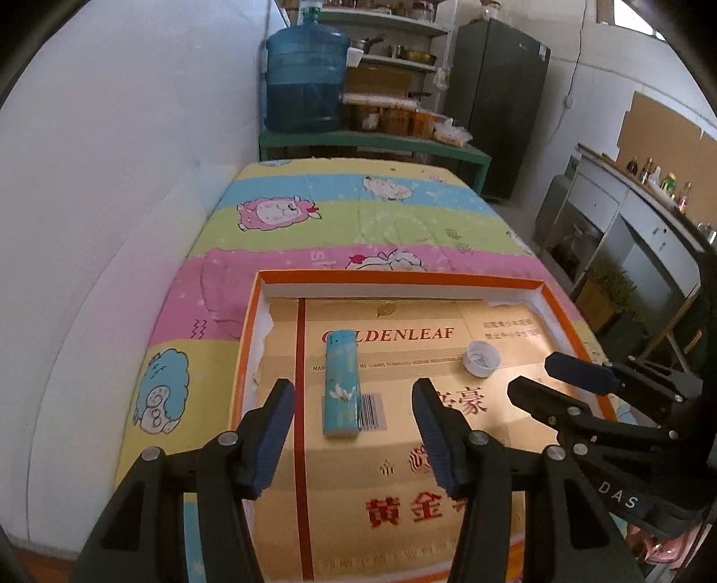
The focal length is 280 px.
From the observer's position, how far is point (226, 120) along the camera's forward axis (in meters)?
0.385

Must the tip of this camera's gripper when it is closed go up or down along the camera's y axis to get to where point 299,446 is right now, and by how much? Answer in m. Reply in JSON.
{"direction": "down", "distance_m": 0.048}

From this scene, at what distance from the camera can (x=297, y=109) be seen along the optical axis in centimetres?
68.7

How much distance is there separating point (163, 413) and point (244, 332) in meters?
0.092

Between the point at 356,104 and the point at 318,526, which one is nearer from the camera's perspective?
the point at 318,526

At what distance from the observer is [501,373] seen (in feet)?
0.671

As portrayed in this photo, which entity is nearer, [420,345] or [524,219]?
[420,345]

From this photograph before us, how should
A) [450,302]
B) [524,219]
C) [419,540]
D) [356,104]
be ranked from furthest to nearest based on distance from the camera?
[524,219]
[356,104]
[450,302]
[419,540]

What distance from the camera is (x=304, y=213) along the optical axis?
0.362 meters

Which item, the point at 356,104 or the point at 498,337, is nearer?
the point at 498,337

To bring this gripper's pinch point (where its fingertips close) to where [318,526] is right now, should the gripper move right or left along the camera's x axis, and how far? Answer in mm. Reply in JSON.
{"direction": "left", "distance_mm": 21}

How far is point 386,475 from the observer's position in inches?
5.85

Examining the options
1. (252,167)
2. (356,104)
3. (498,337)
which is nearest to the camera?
(498,337)

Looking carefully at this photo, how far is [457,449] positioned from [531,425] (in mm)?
157

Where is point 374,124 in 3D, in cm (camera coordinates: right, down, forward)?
(6.6, -63.9, 77.8)

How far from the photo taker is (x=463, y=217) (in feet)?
1.354

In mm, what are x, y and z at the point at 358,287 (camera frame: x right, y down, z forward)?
(2, -22, 242)

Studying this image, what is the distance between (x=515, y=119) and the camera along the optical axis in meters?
1.369

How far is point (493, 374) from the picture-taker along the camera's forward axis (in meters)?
0.203

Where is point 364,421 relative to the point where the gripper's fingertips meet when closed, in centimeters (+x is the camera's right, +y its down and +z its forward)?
(0.6, 3.6, 4.0)

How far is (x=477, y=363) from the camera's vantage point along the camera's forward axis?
0.199m

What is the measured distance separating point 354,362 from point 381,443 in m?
0.059

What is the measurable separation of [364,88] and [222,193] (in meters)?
0.701

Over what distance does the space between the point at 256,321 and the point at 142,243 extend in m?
0.144

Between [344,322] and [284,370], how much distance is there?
6.7 centimetres

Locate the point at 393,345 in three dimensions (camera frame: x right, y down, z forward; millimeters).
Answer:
(30, 26, 218)

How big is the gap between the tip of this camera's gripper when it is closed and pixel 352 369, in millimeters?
54
